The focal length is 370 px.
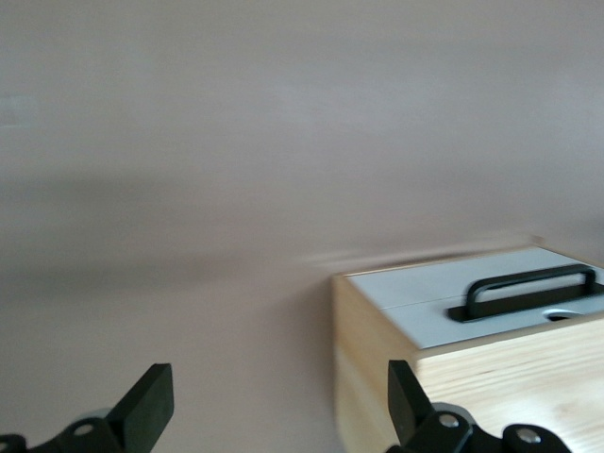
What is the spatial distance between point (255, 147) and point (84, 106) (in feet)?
0.577

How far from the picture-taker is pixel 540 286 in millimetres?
403

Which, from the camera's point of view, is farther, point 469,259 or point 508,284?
point 469,259

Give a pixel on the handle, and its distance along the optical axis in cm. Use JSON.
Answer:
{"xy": [528, 291], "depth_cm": 39.5}

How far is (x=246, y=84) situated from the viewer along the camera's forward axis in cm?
39.9

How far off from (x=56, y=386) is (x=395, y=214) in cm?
46.5

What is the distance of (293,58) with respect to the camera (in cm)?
40.5

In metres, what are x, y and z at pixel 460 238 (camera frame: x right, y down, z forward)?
(0.224, 0.011, 0.527)

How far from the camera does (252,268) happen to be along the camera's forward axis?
0.453m

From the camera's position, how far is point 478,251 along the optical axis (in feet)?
1.774

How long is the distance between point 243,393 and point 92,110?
1.270 feet

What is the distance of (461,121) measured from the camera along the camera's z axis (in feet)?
1.573

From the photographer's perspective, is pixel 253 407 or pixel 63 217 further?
pixel 253 407

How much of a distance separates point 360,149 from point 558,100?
0.306 metres

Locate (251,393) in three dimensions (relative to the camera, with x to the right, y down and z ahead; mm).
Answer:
(-73, 222, 497)

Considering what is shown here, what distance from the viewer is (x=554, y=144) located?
1.737ft

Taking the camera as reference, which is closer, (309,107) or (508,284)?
(508,284)

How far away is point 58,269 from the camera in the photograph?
0.394 m
